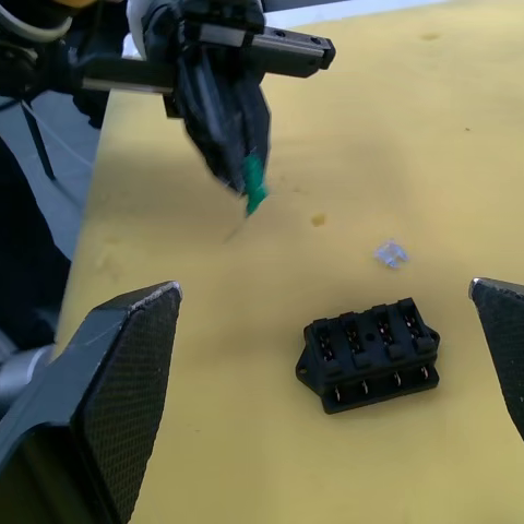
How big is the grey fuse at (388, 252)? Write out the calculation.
True size ≈ 1.9 cm
Edge pixels: (381, 244), (399, 265)
Size in pixels = sqrt((399 - 381)^2 + (265 - 244)^2) = 28 px
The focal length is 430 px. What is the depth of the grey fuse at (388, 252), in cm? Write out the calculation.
Depth = focal length * true size / size in pixels = 430 * 1.9 / 28 = 29.2 cm
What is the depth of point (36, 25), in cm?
27.0
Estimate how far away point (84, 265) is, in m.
0.31
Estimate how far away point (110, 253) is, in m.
0.32
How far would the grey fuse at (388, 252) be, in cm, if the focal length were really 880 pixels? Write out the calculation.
Depth = focal length * true size / size in pixels = 880 * 1.9 / 28 = 59.7 cm
